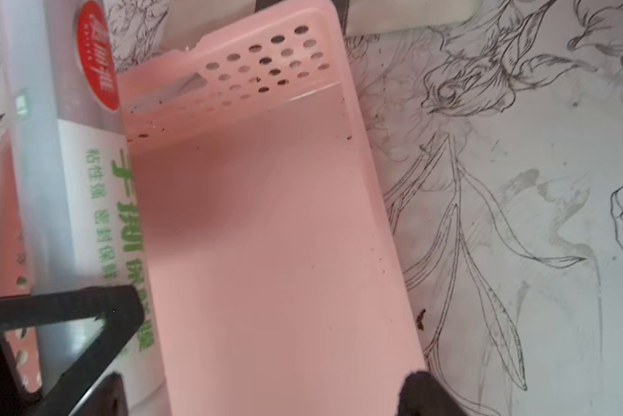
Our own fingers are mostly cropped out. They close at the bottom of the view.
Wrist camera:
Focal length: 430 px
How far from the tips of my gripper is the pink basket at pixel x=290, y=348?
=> 192mm
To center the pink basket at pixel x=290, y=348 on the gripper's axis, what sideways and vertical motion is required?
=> right: 15mm; down: 138mm
